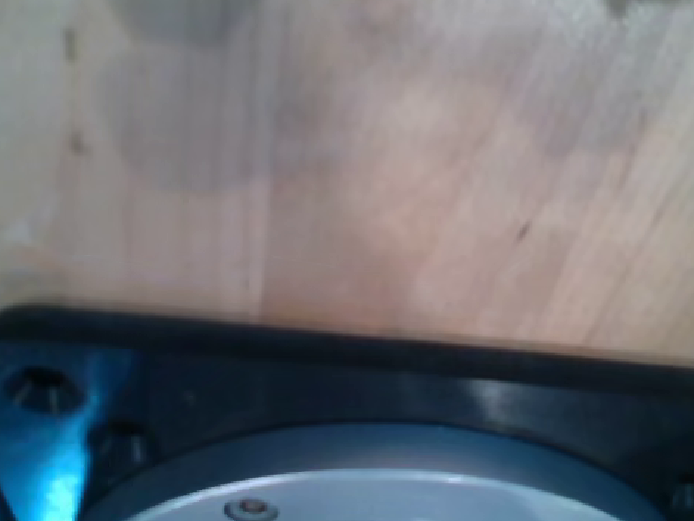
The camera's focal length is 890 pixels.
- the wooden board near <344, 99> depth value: 0.11 metres
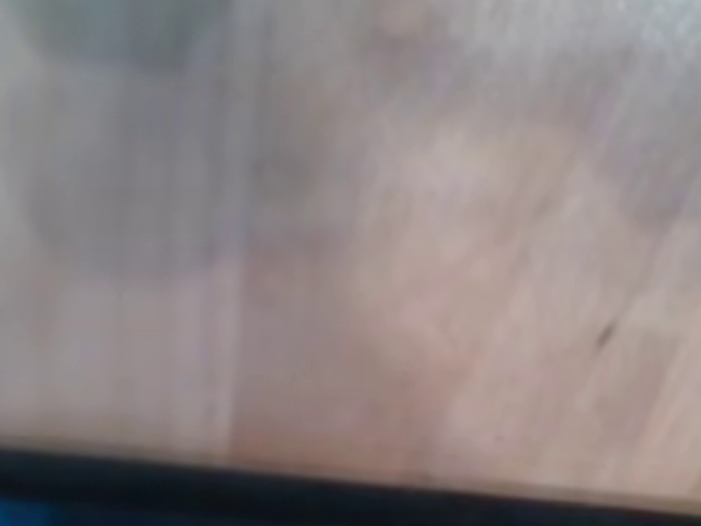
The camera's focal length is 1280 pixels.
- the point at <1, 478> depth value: 0.13 metres
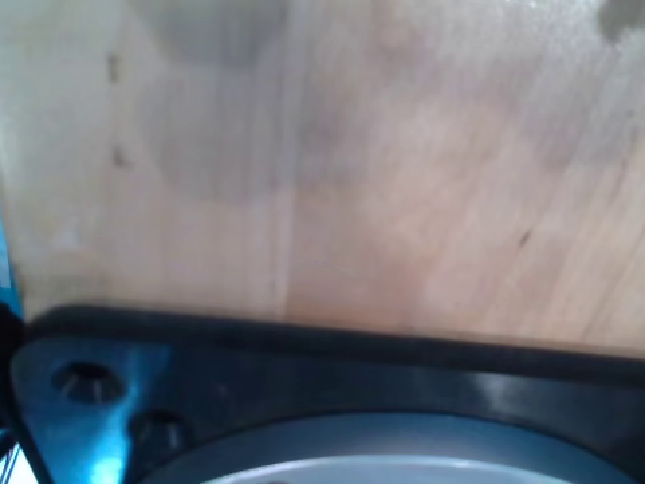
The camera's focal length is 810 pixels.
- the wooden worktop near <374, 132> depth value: 0.11 metres
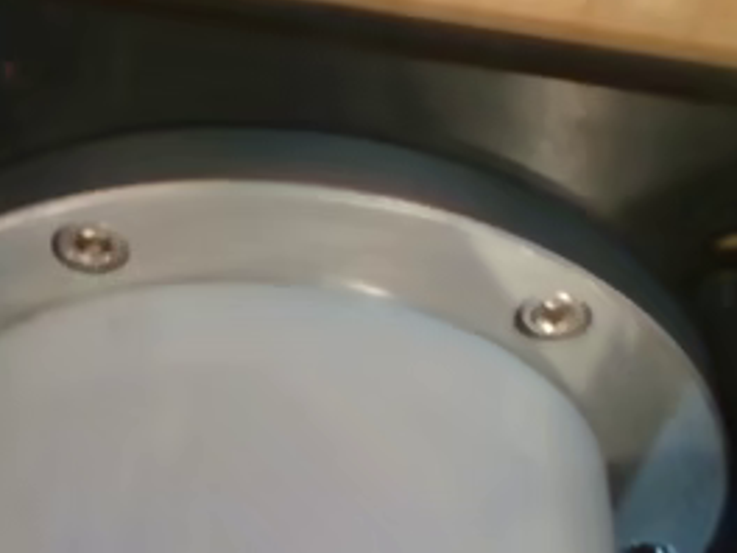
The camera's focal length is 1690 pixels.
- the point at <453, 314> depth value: 0.20 metres
